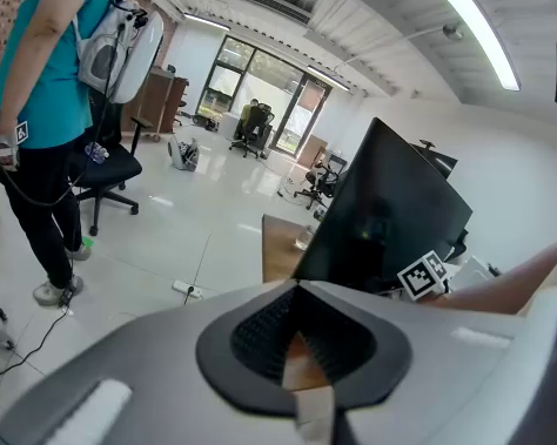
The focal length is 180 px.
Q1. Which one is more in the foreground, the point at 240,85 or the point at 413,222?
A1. the point at 413,222

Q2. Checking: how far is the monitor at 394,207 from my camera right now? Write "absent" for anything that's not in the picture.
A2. 0.31 meters

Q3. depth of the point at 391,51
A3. 1.63 meters

